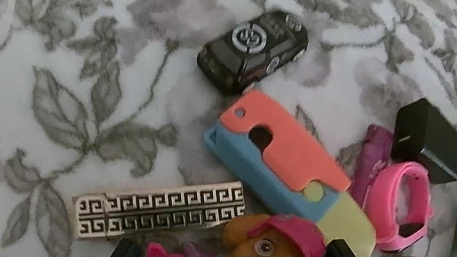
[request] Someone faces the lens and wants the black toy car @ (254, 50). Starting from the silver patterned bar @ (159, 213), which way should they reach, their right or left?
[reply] left
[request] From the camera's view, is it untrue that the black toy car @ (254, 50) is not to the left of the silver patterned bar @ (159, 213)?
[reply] no
